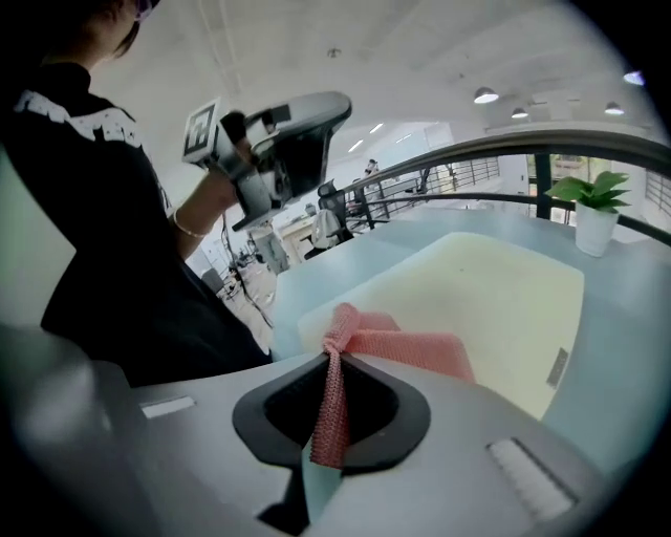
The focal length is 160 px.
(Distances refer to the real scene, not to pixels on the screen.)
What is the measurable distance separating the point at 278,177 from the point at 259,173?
0.82 inches

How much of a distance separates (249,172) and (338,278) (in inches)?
12.80

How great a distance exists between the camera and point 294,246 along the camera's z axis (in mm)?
2133

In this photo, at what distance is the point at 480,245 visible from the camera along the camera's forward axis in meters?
0.192

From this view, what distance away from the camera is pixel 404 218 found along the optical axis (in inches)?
26.96

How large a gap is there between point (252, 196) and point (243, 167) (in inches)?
1.21

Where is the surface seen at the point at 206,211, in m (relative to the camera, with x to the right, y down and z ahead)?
(-0.162, -0.079, 0.163)

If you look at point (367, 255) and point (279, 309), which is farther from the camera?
point (367, 255)

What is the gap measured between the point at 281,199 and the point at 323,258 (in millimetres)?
436

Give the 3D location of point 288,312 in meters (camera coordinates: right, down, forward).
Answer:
(-0.107, 0.092, 0.367)

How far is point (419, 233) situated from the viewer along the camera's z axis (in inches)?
18.71

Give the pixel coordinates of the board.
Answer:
(493, 305)

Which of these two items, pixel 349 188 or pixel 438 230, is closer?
pixel 438 230

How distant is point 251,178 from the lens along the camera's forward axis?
13.7cm

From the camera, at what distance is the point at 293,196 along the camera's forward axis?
7.17 inches

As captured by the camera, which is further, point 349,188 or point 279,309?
point 349,188

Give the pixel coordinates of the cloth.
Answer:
(393, 345)

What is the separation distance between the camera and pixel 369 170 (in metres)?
3.921

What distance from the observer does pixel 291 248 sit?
83.76 inches
